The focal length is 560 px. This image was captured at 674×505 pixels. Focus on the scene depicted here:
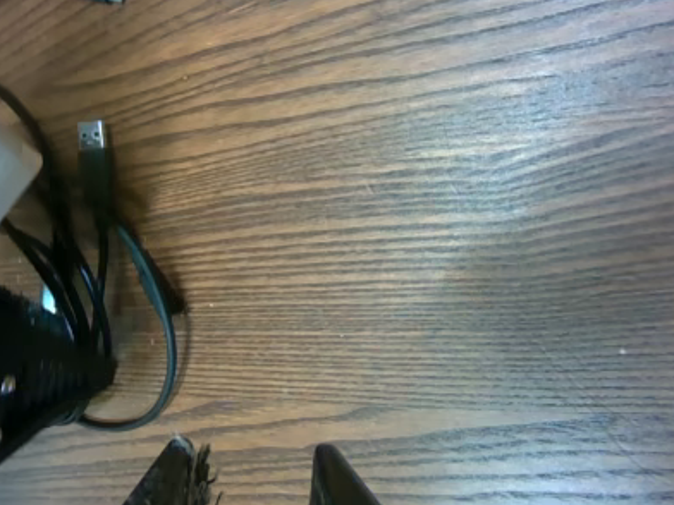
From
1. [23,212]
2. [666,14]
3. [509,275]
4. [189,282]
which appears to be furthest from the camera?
[23,212]

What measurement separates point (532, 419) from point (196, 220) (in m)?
0.154

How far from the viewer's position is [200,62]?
0.748 ft

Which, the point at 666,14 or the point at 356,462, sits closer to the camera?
the point at 666,14

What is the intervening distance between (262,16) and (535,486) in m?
0.202

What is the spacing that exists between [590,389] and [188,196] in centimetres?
17.1

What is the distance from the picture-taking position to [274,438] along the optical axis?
0.248 meters

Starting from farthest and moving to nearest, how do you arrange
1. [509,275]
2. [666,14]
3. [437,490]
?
[437,490], [509,275], [666,14]

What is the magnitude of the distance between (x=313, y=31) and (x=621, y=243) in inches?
4.98

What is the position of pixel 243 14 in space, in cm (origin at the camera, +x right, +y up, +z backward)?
(-3.7, 9.3, -21.7)

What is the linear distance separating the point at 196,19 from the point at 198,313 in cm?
12.7

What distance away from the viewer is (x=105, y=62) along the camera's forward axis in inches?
9.70

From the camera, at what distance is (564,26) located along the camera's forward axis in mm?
180

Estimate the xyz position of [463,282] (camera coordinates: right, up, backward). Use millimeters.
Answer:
(44, -11, -204)

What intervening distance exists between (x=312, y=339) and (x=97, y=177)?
0.420 feet

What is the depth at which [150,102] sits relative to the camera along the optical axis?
0.789 ft

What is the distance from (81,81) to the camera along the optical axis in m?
0.253

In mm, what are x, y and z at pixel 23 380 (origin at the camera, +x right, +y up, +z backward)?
(-118, -48, -195)

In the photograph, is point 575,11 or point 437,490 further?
point 437,490

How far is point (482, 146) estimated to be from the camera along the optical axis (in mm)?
194

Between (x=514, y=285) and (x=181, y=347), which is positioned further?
(x=181, y=347)

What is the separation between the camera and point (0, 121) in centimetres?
27.8

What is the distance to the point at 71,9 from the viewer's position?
0.248 meters
